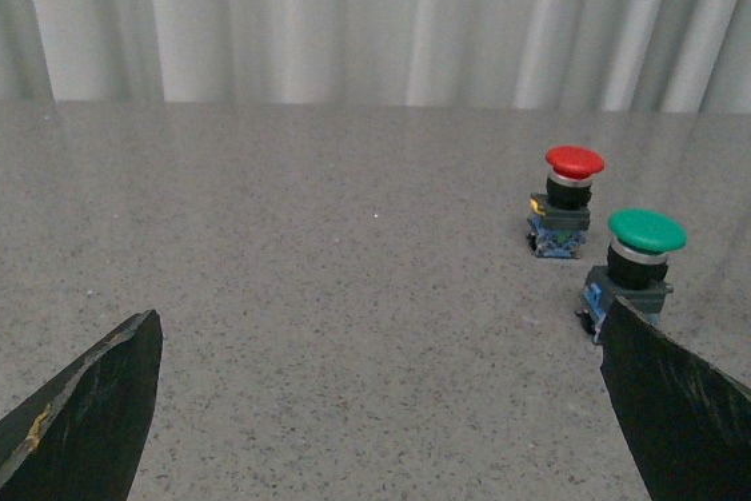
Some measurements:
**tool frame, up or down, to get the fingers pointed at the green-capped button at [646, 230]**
down

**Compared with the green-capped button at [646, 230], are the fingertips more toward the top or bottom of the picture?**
bottom

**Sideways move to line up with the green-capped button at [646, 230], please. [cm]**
right: 16.5

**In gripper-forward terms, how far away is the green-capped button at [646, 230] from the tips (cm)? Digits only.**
16.3

